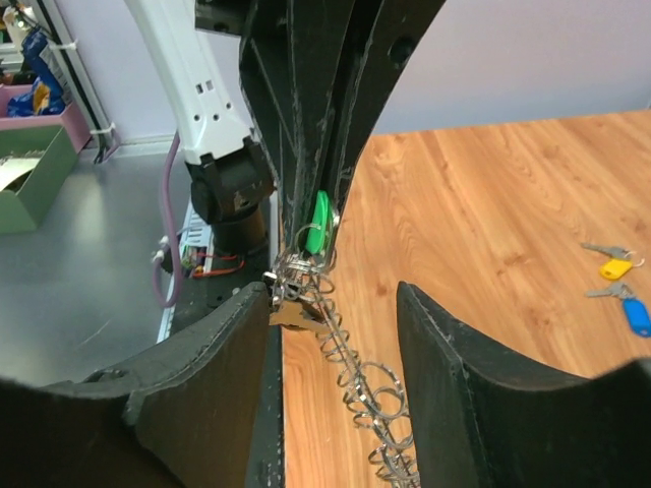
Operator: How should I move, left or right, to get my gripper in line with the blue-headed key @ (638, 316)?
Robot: Right for the blue-headed key @ (638, 316).
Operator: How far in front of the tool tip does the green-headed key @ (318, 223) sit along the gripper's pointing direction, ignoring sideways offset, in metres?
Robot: About 0.022 metres.
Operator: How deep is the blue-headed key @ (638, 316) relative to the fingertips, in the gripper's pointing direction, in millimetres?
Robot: I'd say 148 millimetres.
